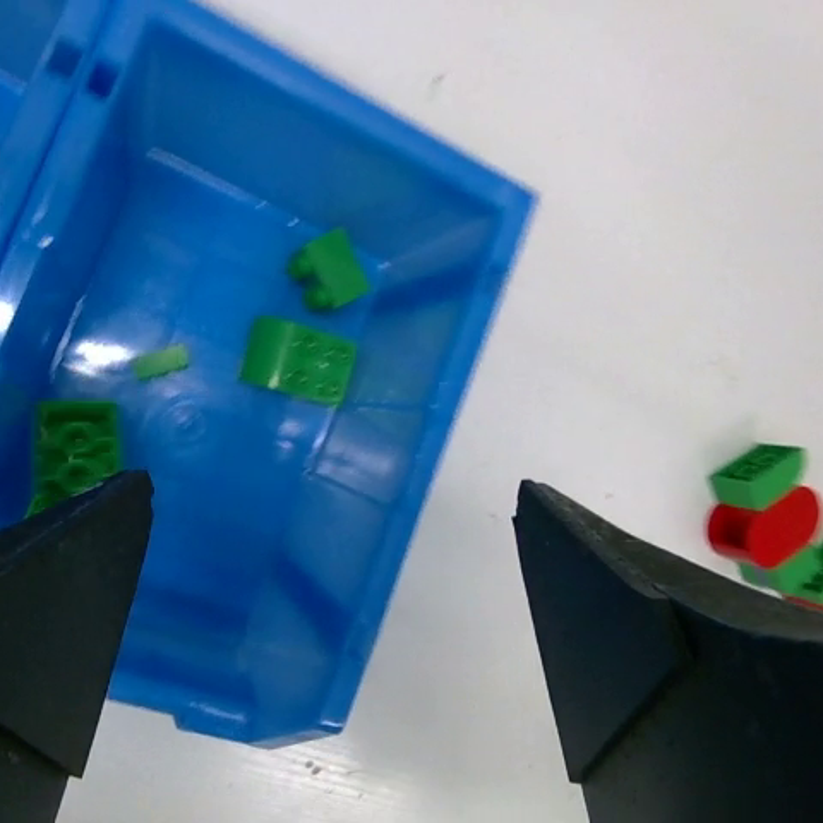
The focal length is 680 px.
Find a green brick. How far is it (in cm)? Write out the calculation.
Pixel: (328, 270)
Opposite edges: (312, 241), (343, 304)
Size in the image = √((343 − 312)² + (304 − 241)²) = 70 px
Actual size ≈ 3.1 cm
Depth = focal length × actual size ÷ size in the image = 680 × 3.1 ÷ 70 = 30.1 cm
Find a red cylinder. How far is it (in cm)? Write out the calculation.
Pixel: (762, 539)
Opposite edges: (711, 544), (820, 519)
Size in the image = √((820 − 711)² + (544 − 519)²) = 112 px
Actual size ≈ 6.6 cm
Depth = focal length × actual size ÷ size in the image = 680 × 6.6 ÷ 112 = 40.1 cm
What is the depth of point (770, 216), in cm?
43.0
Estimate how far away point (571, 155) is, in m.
0.379
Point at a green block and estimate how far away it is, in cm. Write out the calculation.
Pixel: (297, 360)
Opposite edges: (248, 346), (350, 375)
Size in the image = √((350 − 248)² + (375 − 346)²) = 106 px
Actual size ≈ 4.9 cm
Depth = focal length × actual size ÷ size in the image = 680 × 4.9 ÷ 106 = 31.4 cm
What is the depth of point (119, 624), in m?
0.132
